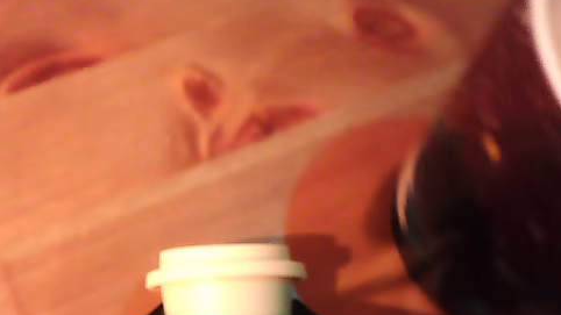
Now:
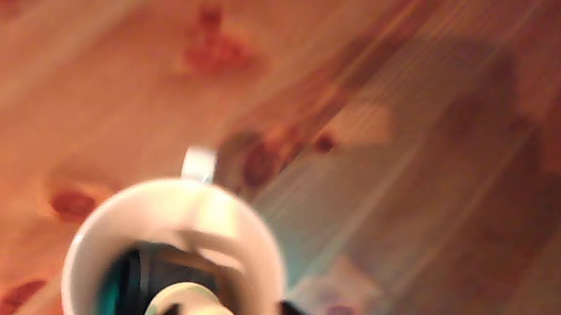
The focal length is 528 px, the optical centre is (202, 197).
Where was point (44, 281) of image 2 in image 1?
[316, 114]
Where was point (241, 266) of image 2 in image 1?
out of view
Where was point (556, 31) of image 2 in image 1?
out of view
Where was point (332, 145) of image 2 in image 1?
out of view
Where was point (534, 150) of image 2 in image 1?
out of view
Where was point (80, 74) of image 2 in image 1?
out of view
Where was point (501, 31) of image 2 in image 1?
out of view
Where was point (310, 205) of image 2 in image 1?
out of view
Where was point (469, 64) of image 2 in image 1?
out of view
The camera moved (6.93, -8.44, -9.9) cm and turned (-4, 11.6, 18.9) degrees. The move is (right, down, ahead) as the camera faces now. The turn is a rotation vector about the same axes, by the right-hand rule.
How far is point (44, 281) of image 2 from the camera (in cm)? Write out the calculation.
Match in image 1: (316, 114)
Lens distortion: small
Corrected for the turn = (316, 114) rotated by (4, -11.6, -18.9) degrees = (171, 63)
Parallax in y = 63 - 281 = -218 px
Pixels from centre = 63 - 197 = -134 px
Depth = (focal length * move down - pixels from centre * move ahead) / parallax = (528 * (-8.44) - (-134) * (-9.9)) / (-218) = (-4456.32 - 1326.6) / (-218) = -5782.92 / (-218) = 26.5 cm
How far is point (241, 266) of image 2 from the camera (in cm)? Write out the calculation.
Match in image 1: out of view, so can't triangulate
Estimated depth ≈ 22.9 cm
